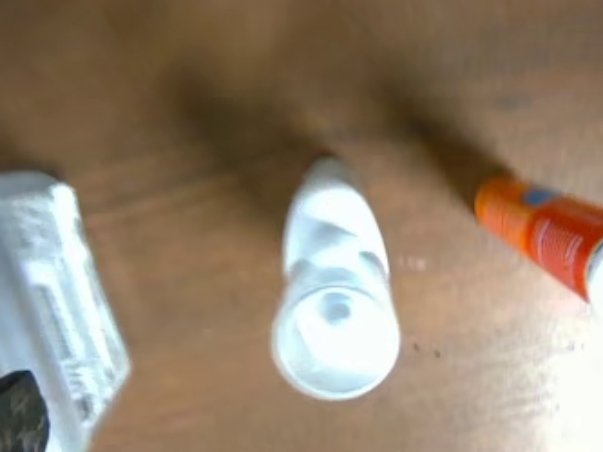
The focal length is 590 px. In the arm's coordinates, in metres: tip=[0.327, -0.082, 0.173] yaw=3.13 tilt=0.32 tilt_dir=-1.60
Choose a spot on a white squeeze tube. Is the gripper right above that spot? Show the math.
White squeeze tube: at (335, 324)
Going straight down, the gripper lands at: (323, 295)
Gap right in the picture ≈ 0.003 m
Gap up in the picture ≈ -0.008 m
Picture right, in the arm's axes = (cos(yaw), sin(yaw)) = (cos(3.13), sin(3.13)) = (-1.000, 0.012)
Picture up, in the arm's axes = (-sin(yaw), cos(yaw)) = (-0.012, -1.000)
Move = gap right · picture right + gap up · picture up = 0.003 · (-1.000, 0.012) + (-0.008) · (-0.012, -1.000) = (-0.003, 0.008) m
New position = tip + move = (0.327, -0.082) + (-0.003, 0.008) = (0.324, -0.074) m
Distance to move = √((-0.003)² + 0.008²) = 0.009 m
Lined up (within 0.02 m)? 0.009 < 0.02, so yes
